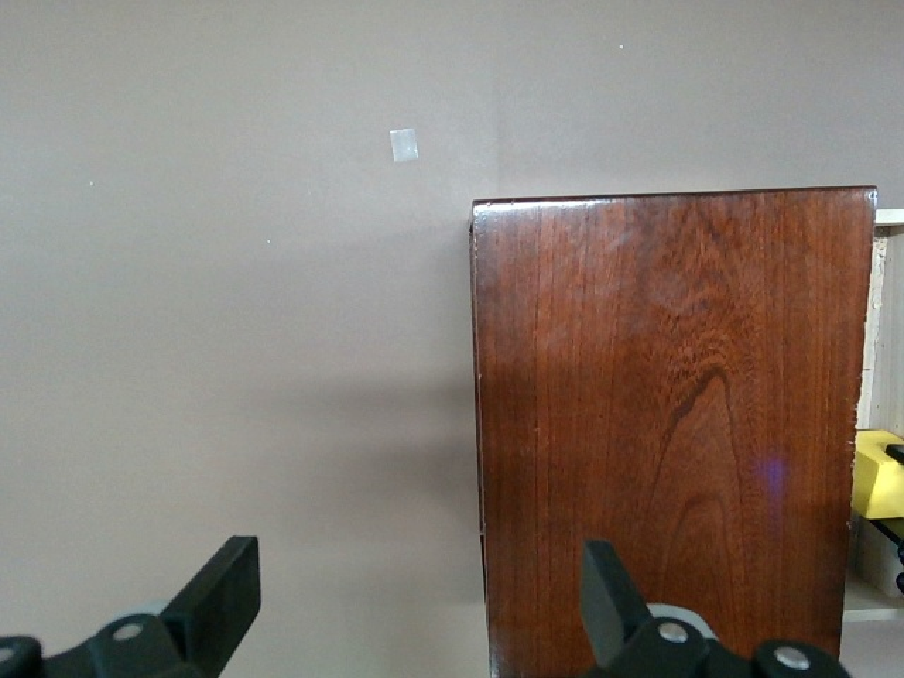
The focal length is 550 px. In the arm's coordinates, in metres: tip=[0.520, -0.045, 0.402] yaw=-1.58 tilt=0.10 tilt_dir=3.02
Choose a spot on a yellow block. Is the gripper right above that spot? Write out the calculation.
Yellow block: at (877, 472)
Going straight down, the gripper lands at: (451, 331)
Gap right in the image ≈ 0.341 m
Gap up in the image ≈ -0.093 m
Image right, in the arm's axes = (cos(yaw), sin(yaw)) = (cos(-1.58), sin(-1.58)) = (-0.009, -1.000)
Image up, in the arm's axes = (-sin(yaw), cos(yaw)) = (1.000, -0.009)
Move = gap right × image right + gap up × image up = 0.341 × (-0.009, -1.000) + (-0.093) × (1.000, -0.009) = (-0.096, -0.340) m
Target = tip + move = (0.520, -0.045) + (-0.096, -0.340) = (0.424, -0.385) m
Length of the move = √((-0.096)² + (-0.340)²) = 0.353 m
Lined up (within 0.02 m)? 0.353 ≥ 0.02, so no
